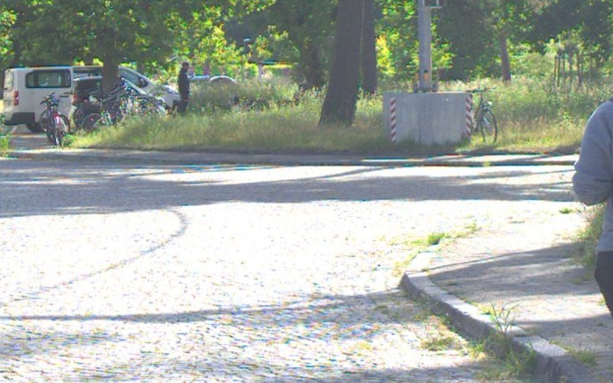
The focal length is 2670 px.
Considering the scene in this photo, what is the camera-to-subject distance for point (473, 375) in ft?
45.3

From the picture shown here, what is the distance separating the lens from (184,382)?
13167mm

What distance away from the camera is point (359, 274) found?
20.8 meters

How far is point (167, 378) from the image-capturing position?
43.5ft

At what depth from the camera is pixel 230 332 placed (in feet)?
51.8

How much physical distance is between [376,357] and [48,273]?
590 cm

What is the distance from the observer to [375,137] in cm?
4821

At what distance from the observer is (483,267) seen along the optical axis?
66.1 feet

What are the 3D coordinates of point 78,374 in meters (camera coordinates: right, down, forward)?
(-1.14, 0.91, 13.41)

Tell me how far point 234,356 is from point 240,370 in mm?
619

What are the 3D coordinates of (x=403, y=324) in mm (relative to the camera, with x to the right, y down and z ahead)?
(605, 818, 16649)

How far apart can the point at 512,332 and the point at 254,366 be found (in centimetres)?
157

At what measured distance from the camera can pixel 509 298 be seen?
1713cm

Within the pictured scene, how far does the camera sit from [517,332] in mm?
14654

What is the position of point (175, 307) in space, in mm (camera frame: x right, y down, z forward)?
(-849, 744, 17291)

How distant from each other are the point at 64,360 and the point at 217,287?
5.15 m
